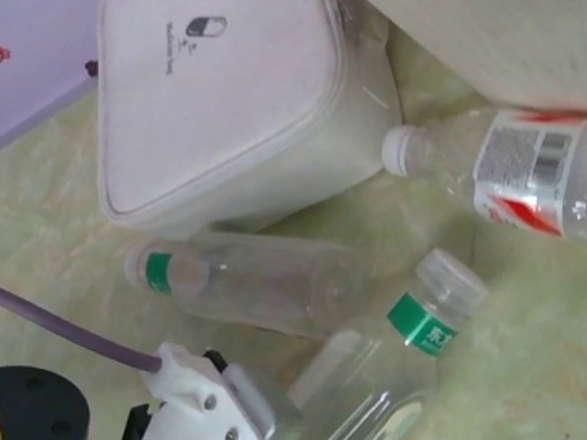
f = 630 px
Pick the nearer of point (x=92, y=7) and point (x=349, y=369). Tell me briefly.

Of point (x=92, y=7) and point (x=349, y=369), the shallower in depth is point (x=349, y=369).

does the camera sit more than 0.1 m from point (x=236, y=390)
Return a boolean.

true

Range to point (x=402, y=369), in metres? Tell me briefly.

Along the camera's viewing axis, point (x=402, y=369) is 0.353 m out.

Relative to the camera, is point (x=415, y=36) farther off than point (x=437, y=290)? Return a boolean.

false

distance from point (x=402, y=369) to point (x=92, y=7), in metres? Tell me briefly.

The distance from point (x=402, y=369) to point (x=92, y=7) is 0.490 m.

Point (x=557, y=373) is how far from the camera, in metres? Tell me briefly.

Point (x=557, y=373) appears at a camera distance of 0.345 m.

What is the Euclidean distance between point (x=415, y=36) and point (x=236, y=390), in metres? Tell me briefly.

From point (x=415, y=36) to point (x=236, y=390) it is 0.188 m.

